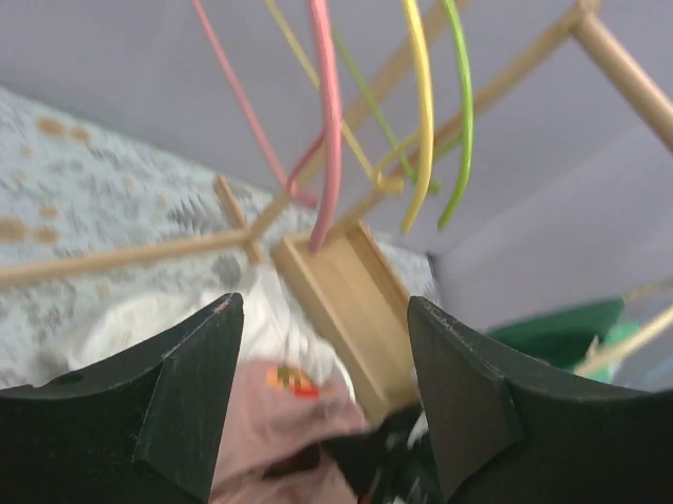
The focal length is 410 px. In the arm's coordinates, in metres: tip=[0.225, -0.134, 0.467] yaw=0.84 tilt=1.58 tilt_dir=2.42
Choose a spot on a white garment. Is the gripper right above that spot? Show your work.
White garment: at (274, 335)
Where the gripper would land: (66, 496)
Offset right in the image ~ 0.151 m
Offset up in the image ~ 0.182 m
Image right, in the arm's axes = (cos(yaw), sin(yaw)) = (cos(0.84), sin(0.84)) = (0.667, 0.745)
Image up, in the arm's axes = (-sin(yaw), cos(yaw)) = (-0.745, 0.667)
Move = offset right * image right + offset up * image up = 0.151 * (0.667, 0.745) + 0.182 * (-0.745, 0.667) = (-0.035, 0.234) m
Target = tip + move = (0.225, -0.134) + (-0.035, 0.234) = (0.190, 0.100) m
Length of the move = sqrt((-0.035)**2 + 0.234**2) = 0.237 m
Lined up (within 0.02 m)? 0.237 >= 0.02, so no
